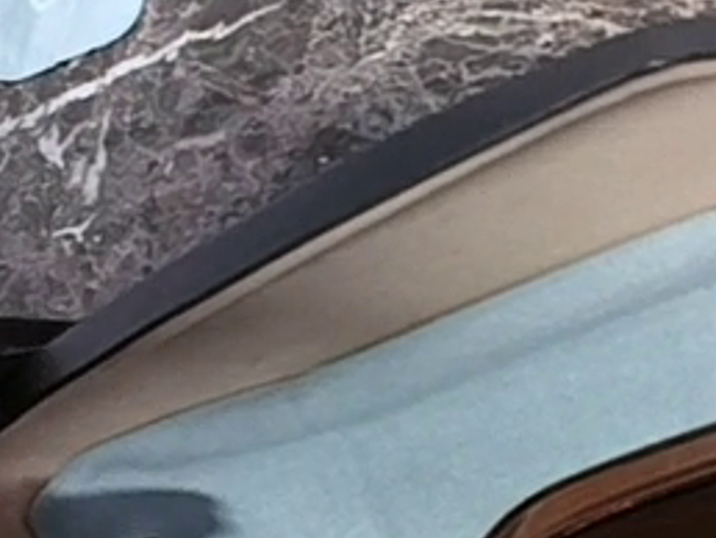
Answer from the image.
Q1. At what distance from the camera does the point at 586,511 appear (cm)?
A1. 12.0 cm

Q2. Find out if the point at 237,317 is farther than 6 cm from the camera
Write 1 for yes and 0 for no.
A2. 1

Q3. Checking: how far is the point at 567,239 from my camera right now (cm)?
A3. 11.3 cm

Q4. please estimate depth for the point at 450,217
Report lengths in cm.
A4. 10.9 cm

